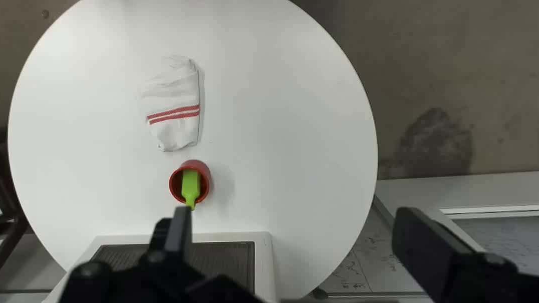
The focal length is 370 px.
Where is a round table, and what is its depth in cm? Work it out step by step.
Position in the image: (286, 125)
Opposite edges: (9, 151), (376, 151)
Size in pixels = 376 - 9 = 367 px
True size: about 88.9 cm
Distance from the camera = focal length * true size / size in pixels = 370 * 88.9 / 367 = 89.6 cm
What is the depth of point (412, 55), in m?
1.39
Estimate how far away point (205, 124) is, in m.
0.84
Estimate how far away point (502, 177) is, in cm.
145.0
